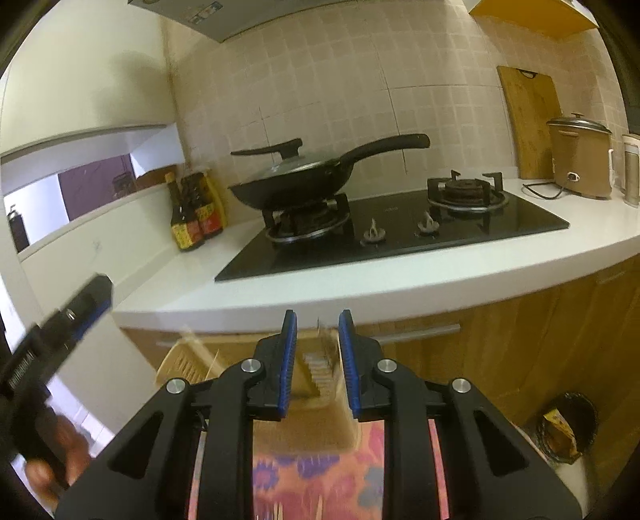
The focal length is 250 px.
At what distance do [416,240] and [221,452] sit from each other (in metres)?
0.408

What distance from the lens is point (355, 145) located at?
762mm

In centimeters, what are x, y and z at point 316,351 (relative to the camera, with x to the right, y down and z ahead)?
(-0.3, 8.2, 21.2)

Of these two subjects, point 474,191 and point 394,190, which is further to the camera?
point 394,190

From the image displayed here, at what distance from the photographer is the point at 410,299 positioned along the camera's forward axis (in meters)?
0.302

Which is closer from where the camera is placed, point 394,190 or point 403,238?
point 403,238

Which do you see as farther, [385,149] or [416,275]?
[385,149]

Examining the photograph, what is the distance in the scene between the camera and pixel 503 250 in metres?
0.302

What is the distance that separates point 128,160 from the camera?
0.863m

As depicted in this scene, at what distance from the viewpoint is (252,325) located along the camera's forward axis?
363 millimetres

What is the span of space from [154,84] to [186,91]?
0.497 ft

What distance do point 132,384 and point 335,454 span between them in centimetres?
61.1

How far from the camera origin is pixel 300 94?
703mm

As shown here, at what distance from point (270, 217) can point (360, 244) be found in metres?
0.299

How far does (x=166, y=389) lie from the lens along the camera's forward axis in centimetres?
6.0

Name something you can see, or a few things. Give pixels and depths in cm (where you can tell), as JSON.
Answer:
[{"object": "black gas hob", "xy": [400, 235], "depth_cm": 42.8}, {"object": "tray", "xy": [316, 371], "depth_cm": 21.9}, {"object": "bin", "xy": [567, 427]}, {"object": "rice cooker", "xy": [580, 155]}, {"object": "cutting board", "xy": [532, 120]}, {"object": "lidded black wok", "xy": [292, 184], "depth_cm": 46.0}]

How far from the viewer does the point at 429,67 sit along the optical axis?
583 millimetres

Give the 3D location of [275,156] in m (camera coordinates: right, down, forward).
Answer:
(-0.158, -0.375, 0.818)
